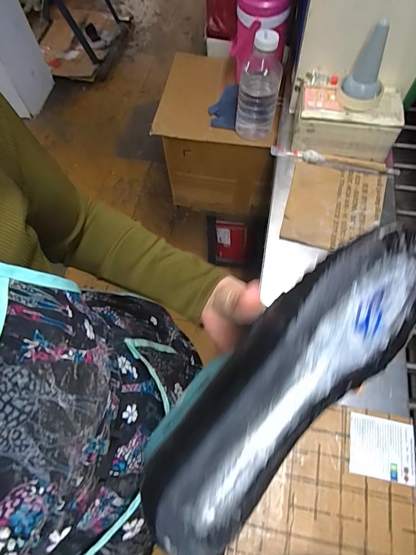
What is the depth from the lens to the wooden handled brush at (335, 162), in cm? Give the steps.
Opposite edges: (270, 149), (399, 173)
Actual size across the view ≈ 26.6 cm
Size in pixels = √((399 − 270)² + (173 − 149)²) = 131 px
Focal length ≈ 350 px
Depth = focal length × actual size ÷ size in pixels = 350 × 26.6 ÷ 131 = 71.1 cm
